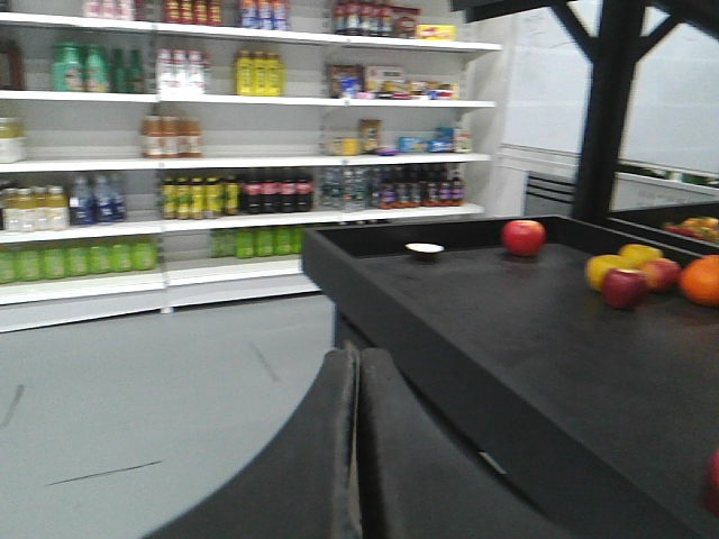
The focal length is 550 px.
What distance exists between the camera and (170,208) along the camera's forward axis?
8.888 ft

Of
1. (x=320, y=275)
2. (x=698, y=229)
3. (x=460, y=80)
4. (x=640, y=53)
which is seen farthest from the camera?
(x=460, y=80)

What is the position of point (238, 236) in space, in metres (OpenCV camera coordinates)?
(-0.619, -0.080, 2.930)

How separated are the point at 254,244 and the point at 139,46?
1091 millimetres

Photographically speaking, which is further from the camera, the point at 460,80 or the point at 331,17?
the point at 460,80

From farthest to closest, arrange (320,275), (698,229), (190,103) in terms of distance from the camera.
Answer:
1. (190,103)
2. (698,229)
3. (320,275)

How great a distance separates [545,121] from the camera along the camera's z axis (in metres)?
2.501

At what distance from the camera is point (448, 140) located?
3223 millimetres

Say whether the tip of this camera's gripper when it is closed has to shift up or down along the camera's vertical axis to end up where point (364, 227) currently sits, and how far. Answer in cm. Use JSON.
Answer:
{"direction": "up", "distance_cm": 8.4}

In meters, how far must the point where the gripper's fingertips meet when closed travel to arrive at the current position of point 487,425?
0.554

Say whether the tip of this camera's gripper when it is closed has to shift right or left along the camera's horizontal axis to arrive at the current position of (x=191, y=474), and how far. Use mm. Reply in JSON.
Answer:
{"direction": "left", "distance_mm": 453}

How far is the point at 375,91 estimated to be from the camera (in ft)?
10.026

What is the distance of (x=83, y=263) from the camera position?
8.633 feet

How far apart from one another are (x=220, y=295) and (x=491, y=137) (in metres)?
1.793

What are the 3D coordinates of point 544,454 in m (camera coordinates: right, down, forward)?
(0.182, 0.197, 0.544)

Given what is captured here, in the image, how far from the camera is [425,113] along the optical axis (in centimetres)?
332.0

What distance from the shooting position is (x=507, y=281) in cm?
113.8

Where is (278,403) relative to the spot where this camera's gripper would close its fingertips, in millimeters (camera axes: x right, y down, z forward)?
(-267, 489, 1782)

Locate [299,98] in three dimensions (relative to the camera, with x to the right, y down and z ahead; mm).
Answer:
(-281, -757, 2748)

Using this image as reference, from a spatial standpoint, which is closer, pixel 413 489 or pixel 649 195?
pixel 413 489

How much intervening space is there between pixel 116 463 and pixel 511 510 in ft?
5.776

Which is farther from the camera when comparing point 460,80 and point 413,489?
point 460,80

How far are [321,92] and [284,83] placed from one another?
218 mm

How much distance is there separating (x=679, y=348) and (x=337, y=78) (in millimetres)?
2387

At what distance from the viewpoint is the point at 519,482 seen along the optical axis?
58.2 centimetres

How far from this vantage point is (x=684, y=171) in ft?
6.248

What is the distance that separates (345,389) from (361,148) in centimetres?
305.5
